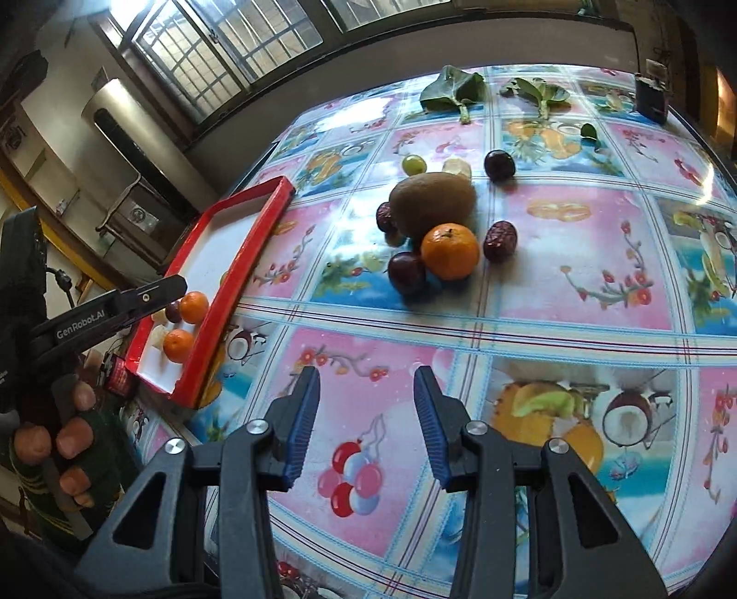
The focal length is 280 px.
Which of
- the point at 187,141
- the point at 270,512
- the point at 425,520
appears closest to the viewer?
the point at 425,520

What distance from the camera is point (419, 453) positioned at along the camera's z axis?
0.430ft

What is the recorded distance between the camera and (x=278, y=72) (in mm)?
1119

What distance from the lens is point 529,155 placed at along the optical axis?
0.21 m

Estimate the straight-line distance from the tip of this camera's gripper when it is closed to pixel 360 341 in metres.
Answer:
0.06

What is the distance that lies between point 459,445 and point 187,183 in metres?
2.09

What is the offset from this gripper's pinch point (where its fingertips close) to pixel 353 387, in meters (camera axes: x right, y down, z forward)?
(-0.009, 0.015, 0.040)

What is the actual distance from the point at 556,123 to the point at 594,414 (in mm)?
309

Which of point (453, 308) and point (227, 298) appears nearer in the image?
point (453, 308)

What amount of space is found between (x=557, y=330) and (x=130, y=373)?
0.47m

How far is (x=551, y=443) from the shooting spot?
0.210 feet

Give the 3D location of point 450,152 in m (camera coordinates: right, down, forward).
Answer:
(0.089, -0.157, 0.256)

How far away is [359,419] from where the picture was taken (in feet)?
0.51

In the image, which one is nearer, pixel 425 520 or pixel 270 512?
pixel 425 520

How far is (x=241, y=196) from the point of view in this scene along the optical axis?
1.240 ft

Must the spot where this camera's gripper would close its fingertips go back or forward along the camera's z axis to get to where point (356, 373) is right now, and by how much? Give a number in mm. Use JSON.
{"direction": "forward", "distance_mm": 44}

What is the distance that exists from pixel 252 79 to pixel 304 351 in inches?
72.04

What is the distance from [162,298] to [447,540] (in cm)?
21.4

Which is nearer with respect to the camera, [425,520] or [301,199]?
[425,520]

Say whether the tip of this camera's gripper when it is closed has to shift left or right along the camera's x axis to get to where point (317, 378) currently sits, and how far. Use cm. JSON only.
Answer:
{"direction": "left", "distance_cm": 2.1}

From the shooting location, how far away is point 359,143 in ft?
1.19

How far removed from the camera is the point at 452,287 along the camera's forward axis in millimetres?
177

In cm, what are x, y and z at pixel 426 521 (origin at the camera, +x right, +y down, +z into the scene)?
(3.0, 10.8, 10.8)

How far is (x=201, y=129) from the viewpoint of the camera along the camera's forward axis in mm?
1490

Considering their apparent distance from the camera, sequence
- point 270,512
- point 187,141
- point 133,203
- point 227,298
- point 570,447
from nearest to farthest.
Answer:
point 570,447 → point 270,512 → point 227,298 → point 133,203 → point 187,141

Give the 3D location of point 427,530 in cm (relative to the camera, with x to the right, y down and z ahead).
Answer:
(3.1, 11.2, 10.5)

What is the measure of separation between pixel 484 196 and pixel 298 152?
37.4 centimetres
